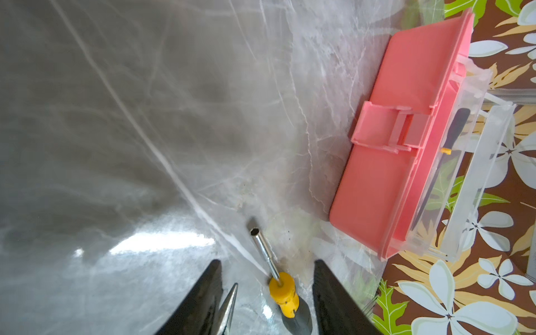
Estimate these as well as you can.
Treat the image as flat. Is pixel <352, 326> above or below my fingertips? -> Pixel <352, 326> appears below the fingertips in the image.
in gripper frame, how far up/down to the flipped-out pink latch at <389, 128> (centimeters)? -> Shift 2.8 cm up.
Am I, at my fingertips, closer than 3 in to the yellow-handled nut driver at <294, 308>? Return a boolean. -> false
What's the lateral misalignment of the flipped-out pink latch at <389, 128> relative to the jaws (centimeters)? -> Around 14.0 cm right.
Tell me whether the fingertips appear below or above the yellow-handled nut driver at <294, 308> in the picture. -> The fingertips appear above the yellow-handled nut driver at <294, 308> in the picture.
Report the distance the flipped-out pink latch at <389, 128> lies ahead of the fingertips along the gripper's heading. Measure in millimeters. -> 142 mm from the fingertips.
